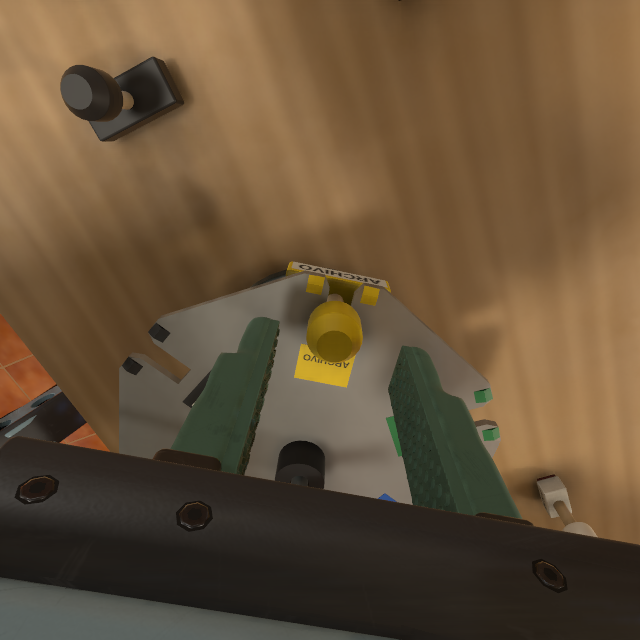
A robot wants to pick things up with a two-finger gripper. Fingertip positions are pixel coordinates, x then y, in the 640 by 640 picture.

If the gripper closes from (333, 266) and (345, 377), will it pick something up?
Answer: Yes

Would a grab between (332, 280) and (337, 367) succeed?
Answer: Yes

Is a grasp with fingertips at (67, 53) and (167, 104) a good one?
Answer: Yes

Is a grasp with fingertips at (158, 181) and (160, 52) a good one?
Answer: No

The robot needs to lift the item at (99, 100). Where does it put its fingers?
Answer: [[112, 48], [116, 145]]

